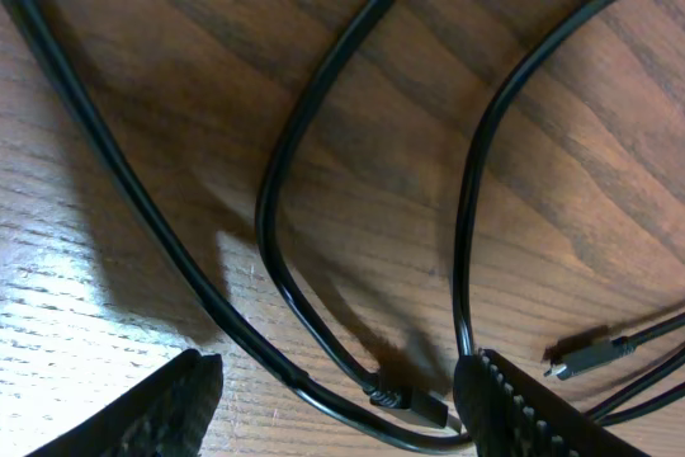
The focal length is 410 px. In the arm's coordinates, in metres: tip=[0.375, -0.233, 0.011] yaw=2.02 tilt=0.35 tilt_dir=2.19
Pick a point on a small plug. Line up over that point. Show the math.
Small plug: at (575, 362)
Where the gripper would land: (318, 338)
Error right in the image ≈ 0.094 m
Error up in the image ≈ -0.032 m
Image right, in the arm's axes = (cos(yaw), sin(yaw)) = (cos(2.02), sin(2.02)) = (-0.434, 0.901)
Image up, in the arm's axes = (-sin(yaw), cos(yaw)) = (-0.901, -0.434)
Move = error right · image right + error up · image up = 0.094 · (-0.434, 0.901) + (-0.032) · (-0.901, -0.434) = (-0.012, 0.099) m
Goal = tip + move = (0.375, -0.233) + (-0.012, 0.099) = (0.363, -0.134) m
Distance to move = √((-0.012)² + 0.099²) = 0.100 m
Lined up before moving (within 0.02 m)? 0.100 ≥ 0.02, so no
